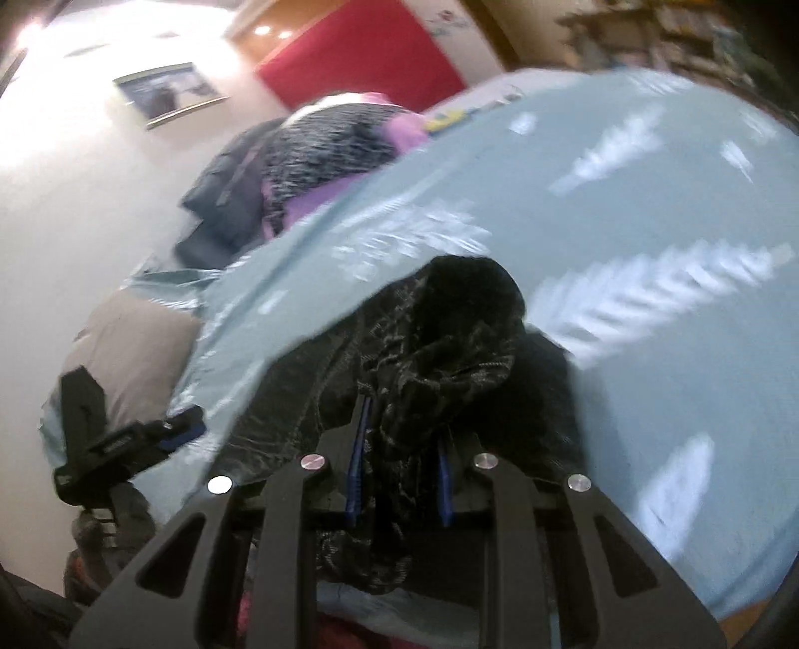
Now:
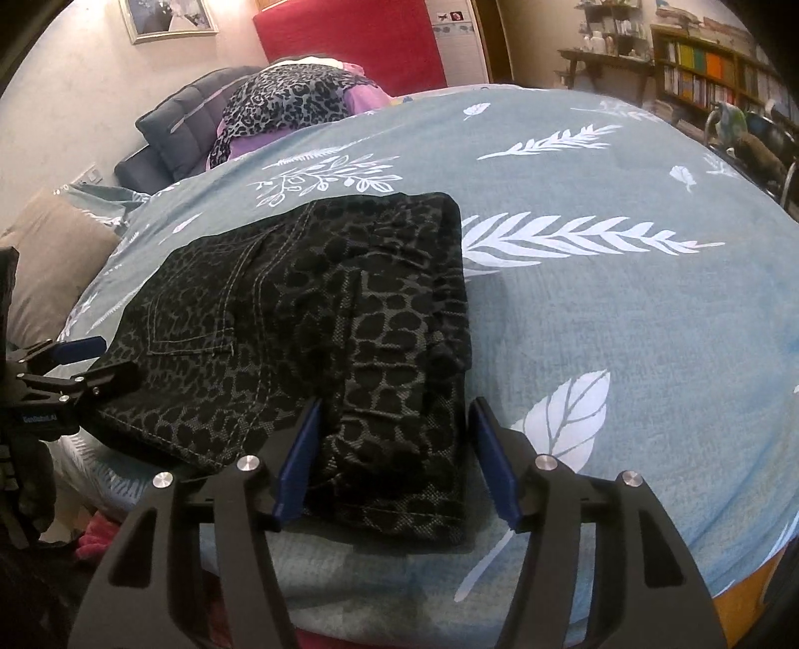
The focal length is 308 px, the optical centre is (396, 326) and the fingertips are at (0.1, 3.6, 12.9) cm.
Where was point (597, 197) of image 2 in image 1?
[673, 217]
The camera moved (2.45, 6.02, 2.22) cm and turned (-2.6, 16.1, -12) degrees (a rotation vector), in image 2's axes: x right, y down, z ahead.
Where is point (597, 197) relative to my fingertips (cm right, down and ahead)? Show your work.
Match in image 1: (673, 217)
Lens distortion: too large to triangulate
Depth ~ 22.5 cm
Right of the camera ~ 18.9 cm
Down from the camera ~ -12.1 cm
From the fingertips = (right, down, depth) - fingertips = (18.9, -12.1, 22.5) - (0.1, 3.6, 12.9) = (18.8, -15.7, 9.6) cm
Between the fingers? no
